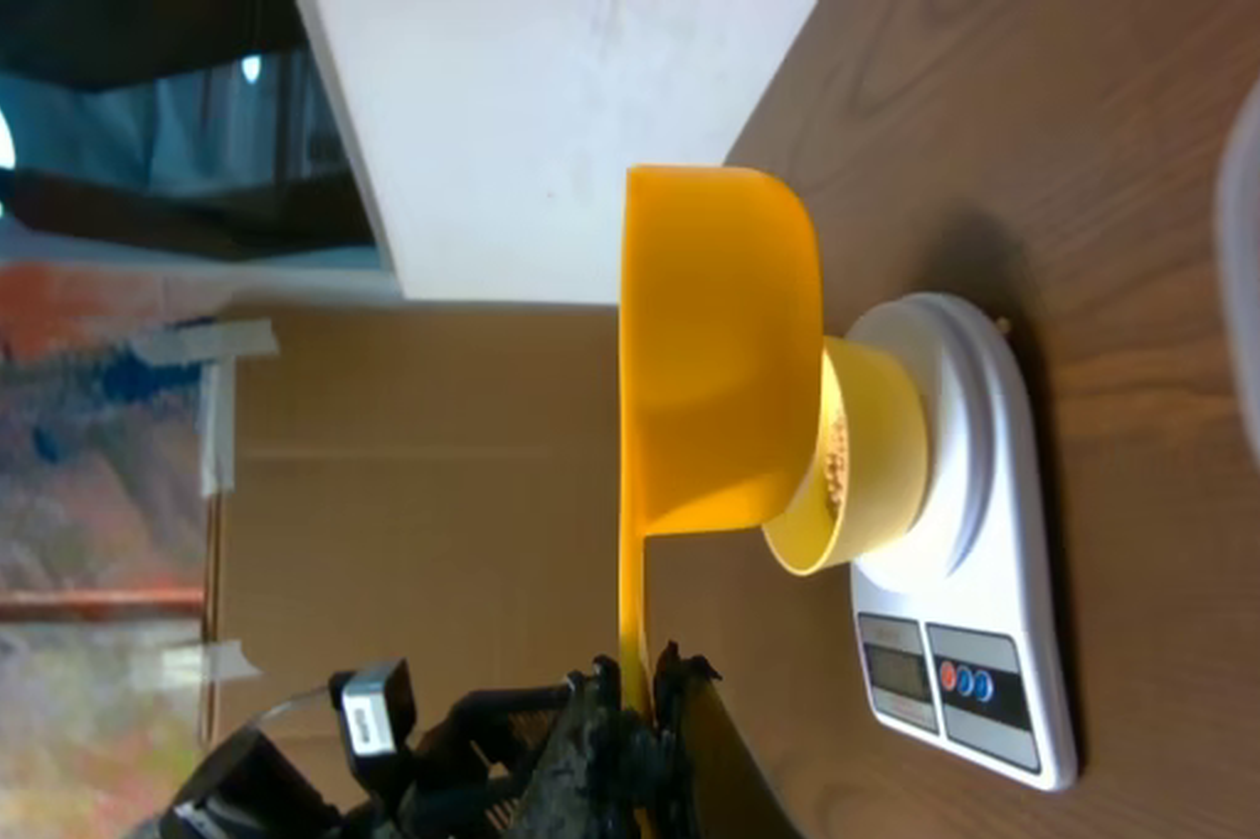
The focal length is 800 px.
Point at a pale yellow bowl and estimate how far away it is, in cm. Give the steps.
Pixel: (876, 373)
Edge pixels: (825, 565), (894, 359)
Size in the image = sqrt((894 - 825)**2 + (565 - 359)**2) = 217 px
Physical size ~ 9.8 cm
Distance = focal length * physical size / size in the image = 800 * 9.8 / 217 = 36.1 cm
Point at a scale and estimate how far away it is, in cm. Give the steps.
Pixel: (953, 593)
Edge pixels: (914, 297), (975, 762)
Size in the image = sqrt((975 - 914)**2 + (762 - 297)**2) = 469 px
Physical size ~ 21.4 cm
Distance = focal length * physical size / size in the image = 800 * 21.4 / 469 = 36.5 cm
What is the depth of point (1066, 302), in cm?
32.1
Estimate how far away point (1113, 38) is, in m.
0.297
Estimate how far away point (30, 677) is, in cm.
103.6
